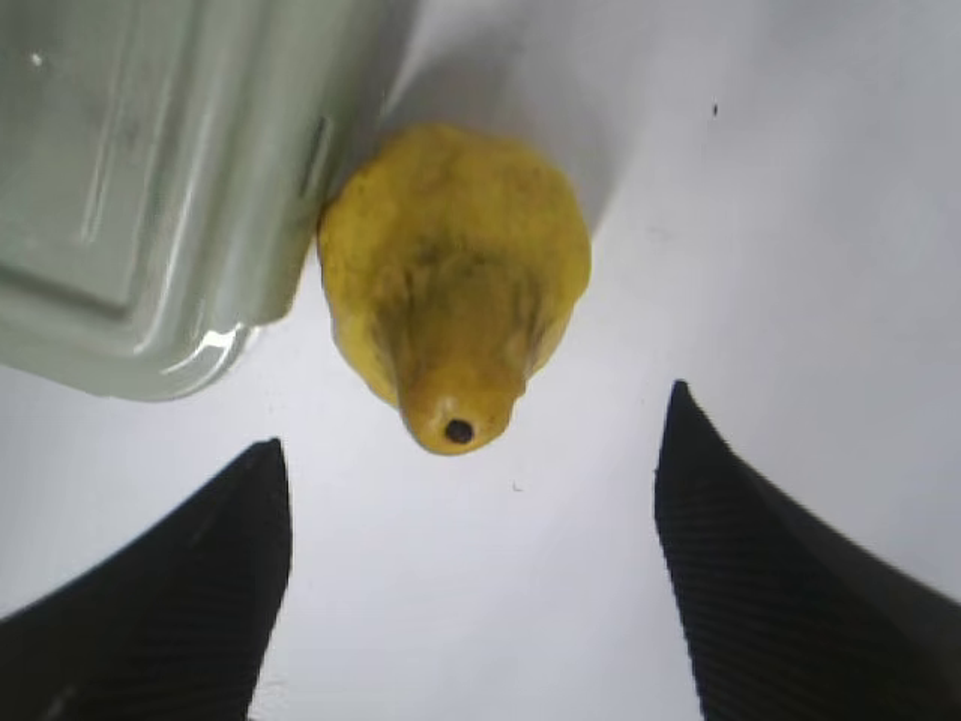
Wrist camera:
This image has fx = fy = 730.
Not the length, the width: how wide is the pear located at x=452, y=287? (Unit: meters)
around 0.065 m
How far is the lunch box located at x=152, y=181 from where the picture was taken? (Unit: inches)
around 6.2 in
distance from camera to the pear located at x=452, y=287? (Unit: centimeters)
around 15.5 cm
